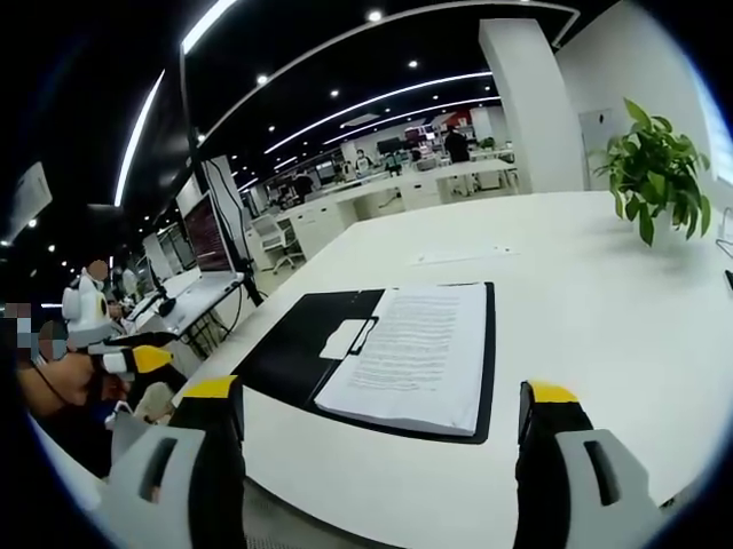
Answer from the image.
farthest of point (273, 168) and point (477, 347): Point (273, 168).
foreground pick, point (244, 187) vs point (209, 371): Point (209, 371).
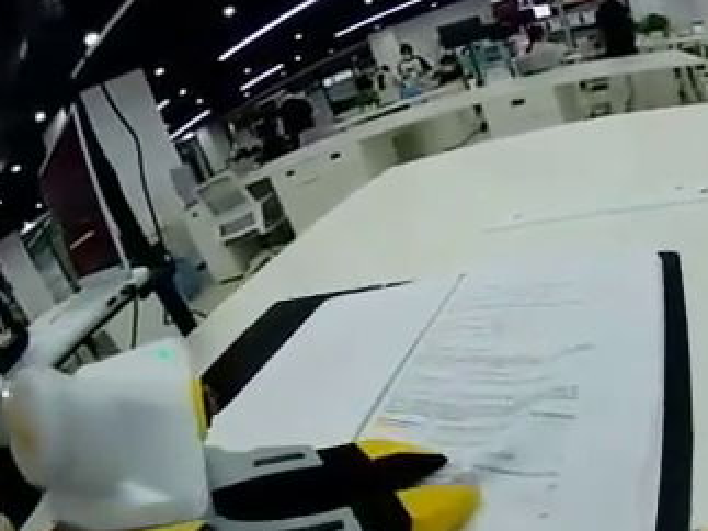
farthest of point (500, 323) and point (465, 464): Point (500, 323).
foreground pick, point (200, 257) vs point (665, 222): Point (665, 222).
